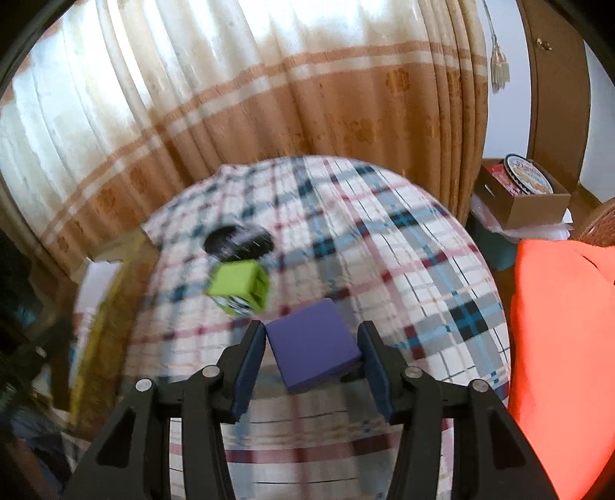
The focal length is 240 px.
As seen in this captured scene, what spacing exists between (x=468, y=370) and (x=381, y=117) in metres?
0.649

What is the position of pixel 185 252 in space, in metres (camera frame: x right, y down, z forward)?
(-0.163, -0.016, 0.278)

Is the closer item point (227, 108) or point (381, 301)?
point (381, 301)

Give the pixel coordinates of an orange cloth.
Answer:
(565, 346)

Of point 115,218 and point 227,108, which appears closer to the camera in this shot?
point 227,108

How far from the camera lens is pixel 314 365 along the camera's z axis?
0.097 m

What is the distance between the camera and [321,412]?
0.120 metres

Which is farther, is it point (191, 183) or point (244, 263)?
point (191, 183)

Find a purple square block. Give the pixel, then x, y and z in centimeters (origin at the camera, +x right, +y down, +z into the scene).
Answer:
(313, 344), at (0.2, 3.7, 10.4)

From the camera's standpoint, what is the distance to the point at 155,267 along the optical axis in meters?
0.276

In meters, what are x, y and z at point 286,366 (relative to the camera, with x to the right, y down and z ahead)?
(-0.011, 0.045, 0.099)

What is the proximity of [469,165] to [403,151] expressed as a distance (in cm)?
22.3

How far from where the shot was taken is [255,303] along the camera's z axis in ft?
0.570

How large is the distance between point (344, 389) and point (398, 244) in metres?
0.118

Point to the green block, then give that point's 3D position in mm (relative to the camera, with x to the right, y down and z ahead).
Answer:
(240, 285), at (-51, 15, 170)

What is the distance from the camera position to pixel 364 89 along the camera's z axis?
1.552 ft

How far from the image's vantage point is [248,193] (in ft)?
1.060

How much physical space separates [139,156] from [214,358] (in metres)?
0.650

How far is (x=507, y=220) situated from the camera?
559 millimetres

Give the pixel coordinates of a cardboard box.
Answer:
[527,196]

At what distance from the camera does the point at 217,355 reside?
0.552 feet
